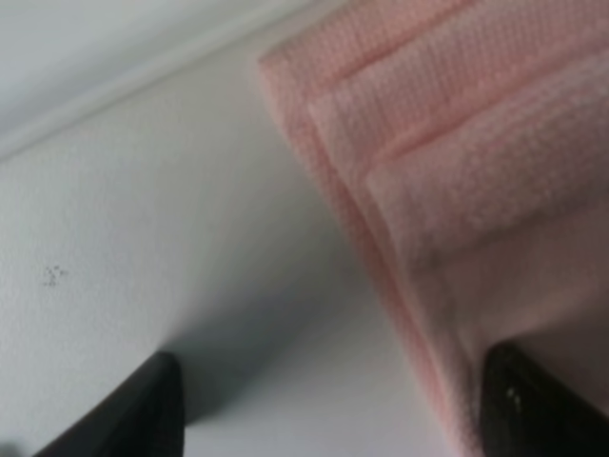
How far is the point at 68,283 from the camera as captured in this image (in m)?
0.11

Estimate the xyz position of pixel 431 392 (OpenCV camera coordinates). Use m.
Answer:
(0.026, 0.033, 0.117)

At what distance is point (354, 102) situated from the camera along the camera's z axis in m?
0.10

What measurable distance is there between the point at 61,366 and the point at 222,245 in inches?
1.62

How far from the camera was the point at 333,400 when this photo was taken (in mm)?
121

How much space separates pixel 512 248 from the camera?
0.10 metres

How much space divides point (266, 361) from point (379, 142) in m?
0.05

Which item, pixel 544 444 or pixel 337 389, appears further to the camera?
pixel 337 389

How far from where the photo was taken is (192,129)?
9.8 cm

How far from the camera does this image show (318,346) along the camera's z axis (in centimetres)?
11.5

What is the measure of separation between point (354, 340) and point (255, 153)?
43mm

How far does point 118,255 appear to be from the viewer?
0.11m

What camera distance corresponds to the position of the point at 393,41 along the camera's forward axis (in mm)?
95

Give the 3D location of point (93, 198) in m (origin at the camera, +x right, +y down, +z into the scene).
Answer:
(-0.037, -0.005, 0.102)

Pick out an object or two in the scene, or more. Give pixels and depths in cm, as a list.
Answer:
- pink towel [457,161]: 9.8 cm
